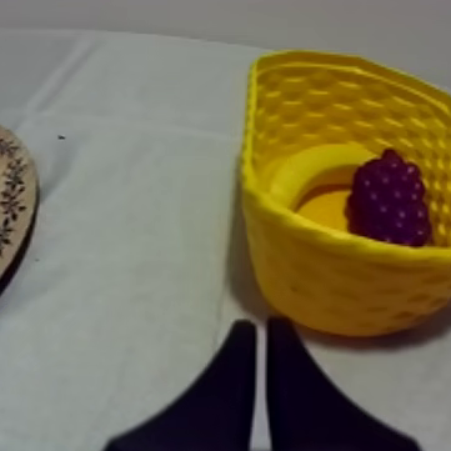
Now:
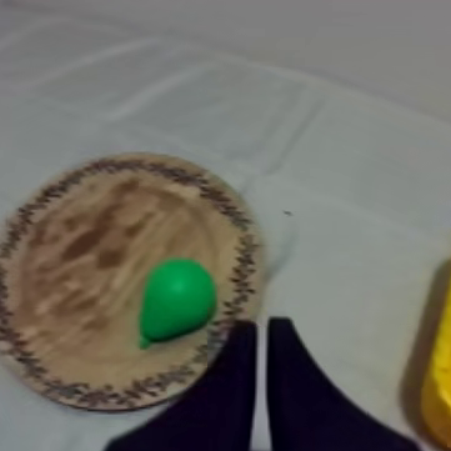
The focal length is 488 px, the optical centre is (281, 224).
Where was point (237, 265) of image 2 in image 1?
[6, 189]
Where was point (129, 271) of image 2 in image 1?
out of view
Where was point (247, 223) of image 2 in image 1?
[15, 149]
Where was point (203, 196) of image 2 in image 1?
out of view
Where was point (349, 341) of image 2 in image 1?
[148, 240]
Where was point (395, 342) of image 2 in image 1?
[207, 231]
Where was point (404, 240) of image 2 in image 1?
[196, 138]
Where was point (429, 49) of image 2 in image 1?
out of view
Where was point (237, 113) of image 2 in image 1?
[7, 71]
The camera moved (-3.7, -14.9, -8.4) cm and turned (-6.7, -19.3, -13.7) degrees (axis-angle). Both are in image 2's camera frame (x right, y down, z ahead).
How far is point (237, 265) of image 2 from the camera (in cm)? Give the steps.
Same point in image 1: (6, 189)
Lens distortion: too large to triangulate
Depth by eye ≈ 47.4 cm
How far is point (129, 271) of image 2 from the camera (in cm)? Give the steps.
Same point in image 1: out of view, so can't triangulate
Depth by eye ≈ 47.1 cm
